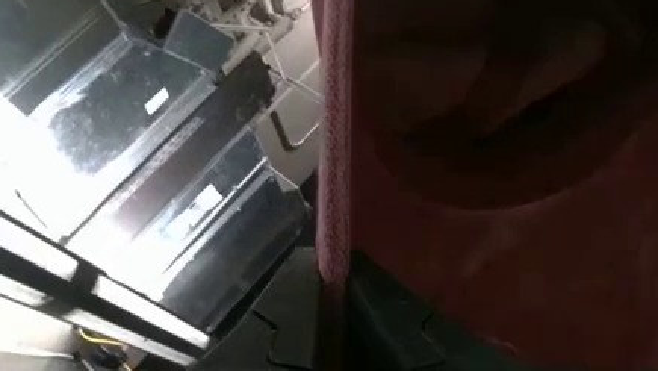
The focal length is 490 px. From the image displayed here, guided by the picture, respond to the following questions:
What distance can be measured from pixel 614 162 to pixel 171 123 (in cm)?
192.3

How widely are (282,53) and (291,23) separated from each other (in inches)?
6.68

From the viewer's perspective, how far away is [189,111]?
2.012 m

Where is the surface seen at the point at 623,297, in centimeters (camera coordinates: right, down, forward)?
(9.7, 3.7, 17.1)

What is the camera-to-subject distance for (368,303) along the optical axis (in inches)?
3.09

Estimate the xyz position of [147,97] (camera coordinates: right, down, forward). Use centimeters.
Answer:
(-66.8, -32.3, 174.9)

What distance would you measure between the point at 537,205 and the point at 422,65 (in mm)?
61

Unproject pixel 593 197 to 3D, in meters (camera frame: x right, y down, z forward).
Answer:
(0.089, 0.004, 0.174)

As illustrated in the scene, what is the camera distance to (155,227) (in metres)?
2.177

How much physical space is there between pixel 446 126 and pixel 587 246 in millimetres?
61

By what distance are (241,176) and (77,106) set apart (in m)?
1.186

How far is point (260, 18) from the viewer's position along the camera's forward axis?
242.5 centimetres

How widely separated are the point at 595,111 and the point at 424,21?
6.8 cm

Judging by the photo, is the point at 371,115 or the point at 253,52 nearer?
the point at 371,115

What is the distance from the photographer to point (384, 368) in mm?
67

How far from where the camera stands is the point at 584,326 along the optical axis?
0.169 m

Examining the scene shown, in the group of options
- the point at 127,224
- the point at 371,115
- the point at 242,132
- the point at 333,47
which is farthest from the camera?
the point at 242,132

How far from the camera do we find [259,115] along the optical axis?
2499 mm

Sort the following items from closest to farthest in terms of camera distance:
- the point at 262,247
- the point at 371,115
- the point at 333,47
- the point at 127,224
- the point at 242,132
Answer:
the point at 333,47, the point at 371,115, the point at 127,224, the point at 242,132, the point at 262,247

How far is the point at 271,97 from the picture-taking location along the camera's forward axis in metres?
2.535

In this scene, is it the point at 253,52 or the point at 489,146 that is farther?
the point at 253,52

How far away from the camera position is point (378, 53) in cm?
16.5

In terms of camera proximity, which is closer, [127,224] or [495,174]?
[495,174]
